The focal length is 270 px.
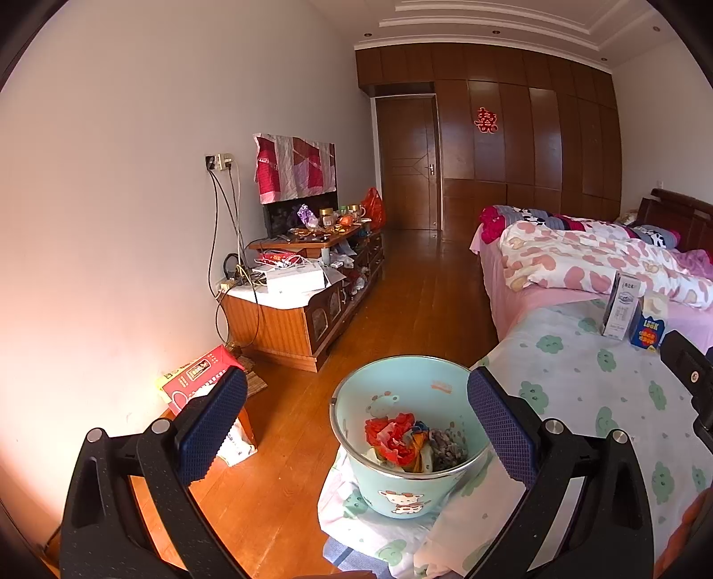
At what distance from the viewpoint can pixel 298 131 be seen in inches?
70.26

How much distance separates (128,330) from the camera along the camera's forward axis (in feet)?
2.502

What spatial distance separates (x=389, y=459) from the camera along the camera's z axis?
0.342 metres

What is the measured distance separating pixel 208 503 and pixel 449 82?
165.20 inches

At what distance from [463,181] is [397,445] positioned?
3.433 m

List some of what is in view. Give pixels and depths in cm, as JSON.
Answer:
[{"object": "door", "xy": [410, 165], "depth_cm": 370.0}, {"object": "red box", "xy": [196, 379], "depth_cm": 88.4}, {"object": "low wooden TV cabinet", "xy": [308, 312], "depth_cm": 116.4}, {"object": "pale green bin", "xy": [403, 486], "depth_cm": 25.6}]

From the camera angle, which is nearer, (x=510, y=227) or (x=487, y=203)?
(x=510, y=227)

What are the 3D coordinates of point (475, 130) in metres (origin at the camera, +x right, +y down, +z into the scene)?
(1.459, -1.995, 2.729)

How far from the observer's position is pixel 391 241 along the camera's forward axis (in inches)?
137.09

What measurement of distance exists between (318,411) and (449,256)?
232.1 centimetres

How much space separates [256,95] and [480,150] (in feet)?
8.834

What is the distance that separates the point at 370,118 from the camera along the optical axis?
346.0 centimetres

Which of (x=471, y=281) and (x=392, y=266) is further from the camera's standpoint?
(x=392, y=266)

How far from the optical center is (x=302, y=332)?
1.189 m

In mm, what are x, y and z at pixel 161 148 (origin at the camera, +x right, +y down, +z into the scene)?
(-801, -589, 797)

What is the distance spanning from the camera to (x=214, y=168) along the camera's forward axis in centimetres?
111.4

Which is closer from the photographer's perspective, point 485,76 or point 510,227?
point 510,227

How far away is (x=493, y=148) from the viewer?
274.9 centimetres
